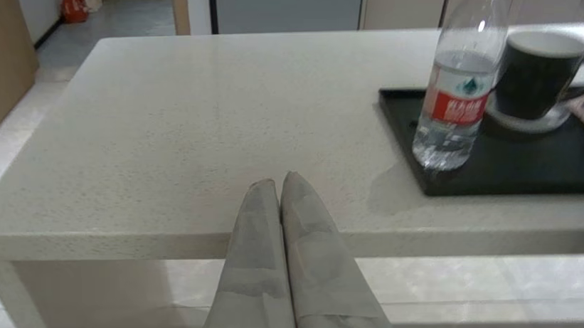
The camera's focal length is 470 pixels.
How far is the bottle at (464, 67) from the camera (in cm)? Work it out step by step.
Real size ≈ 6.6 cm
Edge pixels: (434, 59), (499, 76)
Size in pixels = √((499 - 434)² + (76 - 59)²) = 67 px
Depth = focal length × real size / size in pixels = 470 × 6.6 / 67 = 46.3 cm
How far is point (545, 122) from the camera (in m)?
0.613
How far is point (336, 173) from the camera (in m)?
0.557
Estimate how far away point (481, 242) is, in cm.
47.9
